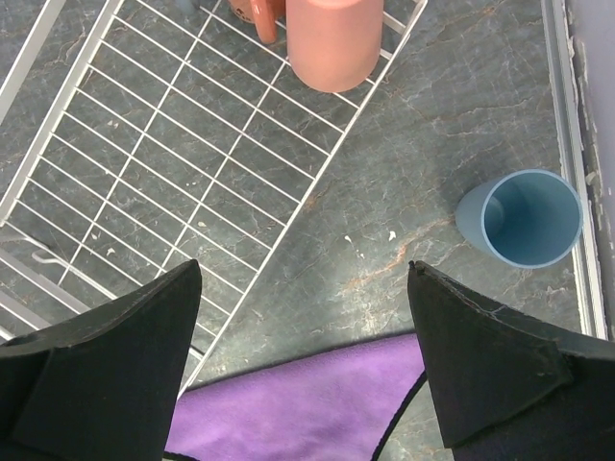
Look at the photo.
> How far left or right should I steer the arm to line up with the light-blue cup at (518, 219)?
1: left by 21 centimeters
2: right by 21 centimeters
2
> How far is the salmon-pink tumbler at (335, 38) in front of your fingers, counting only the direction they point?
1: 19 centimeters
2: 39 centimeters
1
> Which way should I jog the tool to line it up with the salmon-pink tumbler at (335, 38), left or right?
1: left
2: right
2
